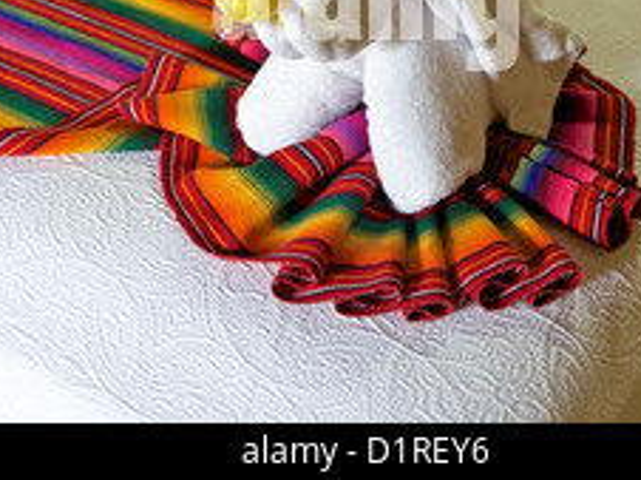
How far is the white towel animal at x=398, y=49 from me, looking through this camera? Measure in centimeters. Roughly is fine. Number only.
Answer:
190
